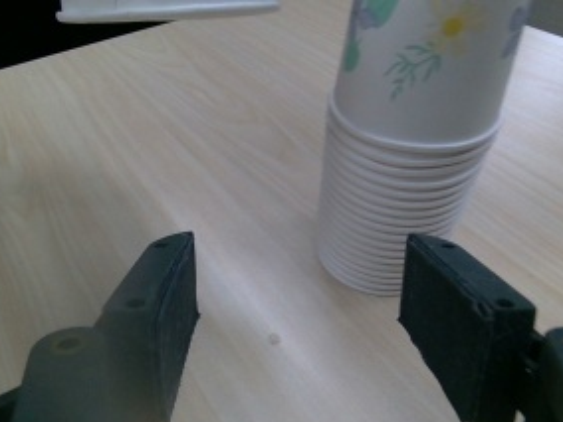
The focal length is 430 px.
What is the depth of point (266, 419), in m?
0.19
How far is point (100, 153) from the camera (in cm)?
32.9
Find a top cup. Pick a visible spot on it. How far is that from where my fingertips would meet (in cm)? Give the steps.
Where the fingertips would meet: at (297, 262), depth ≈ 11.2 cm
Top cup: at (429, 52), depth ≈ 14.0 cm
Ahead = object depth - fingertip depth = 14.0 - 11.2 = 2.8 cm
Right of the fingertips ≈ 4.5 cm
Down from the fingertips ≈ -6.7 cm
Distance = √(ahead² + right² + down²) = √(2.8² + 4.5² + (-6.7)²) = 8.5 cm
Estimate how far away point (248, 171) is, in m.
0.31
